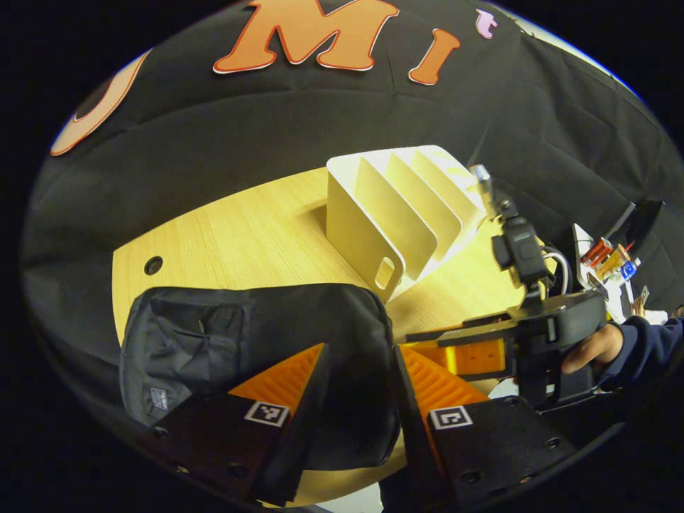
- closer one (the spot at pixel (275, 392), the wooden table at (250, 236)): The spot at pixel (275, 392).
- the spot at pixel (500, 177) z-depth: 96 cm.
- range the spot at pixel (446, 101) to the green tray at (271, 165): Can't see any green tray.
- point-to-point distance the white bookshelf at (399, 221)–the spot at pixel (326, 154): 40 cm.
- proximity winner the spot at pixel (209, 350) vs the spot at pixel (199, 138): The spot at pixel (209, 350).
- the black schoolbag at (250, 348) camera distance: 28 cm.
